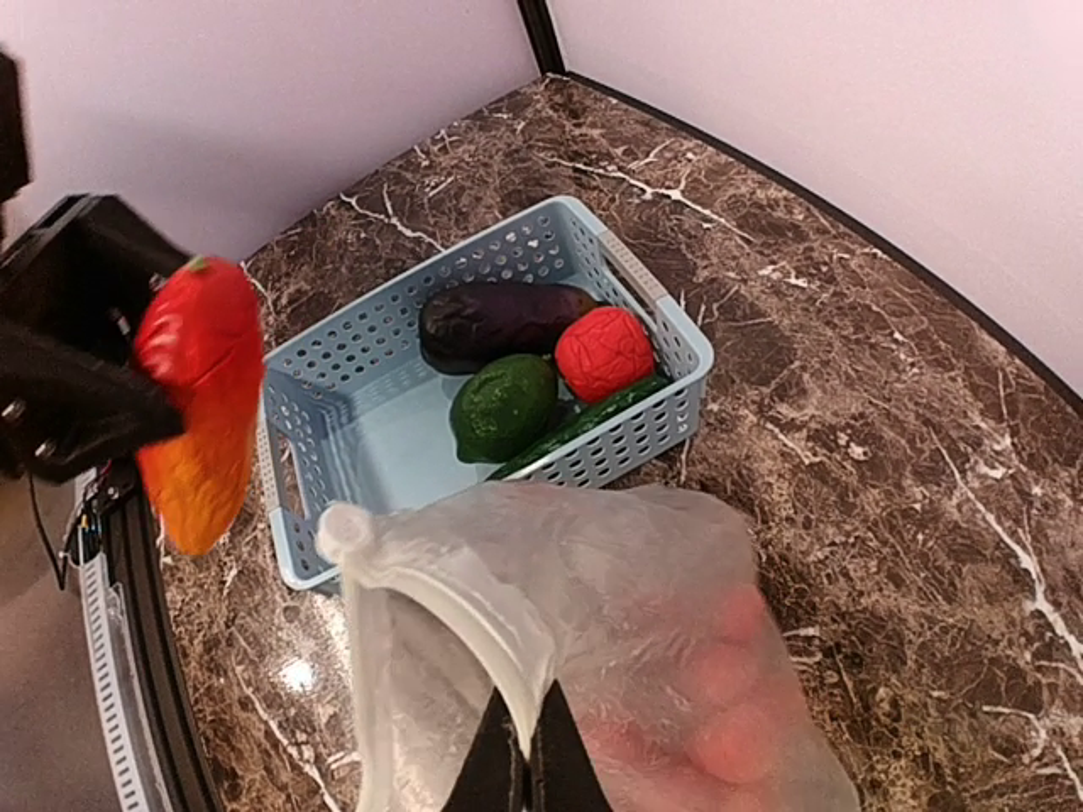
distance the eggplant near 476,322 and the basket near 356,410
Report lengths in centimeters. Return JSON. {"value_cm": 14.6}
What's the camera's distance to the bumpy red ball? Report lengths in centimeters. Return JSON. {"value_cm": 37.9}
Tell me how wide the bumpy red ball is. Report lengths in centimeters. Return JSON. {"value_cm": 6.3}
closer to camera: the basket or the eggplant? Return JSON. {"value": "eggplant"}
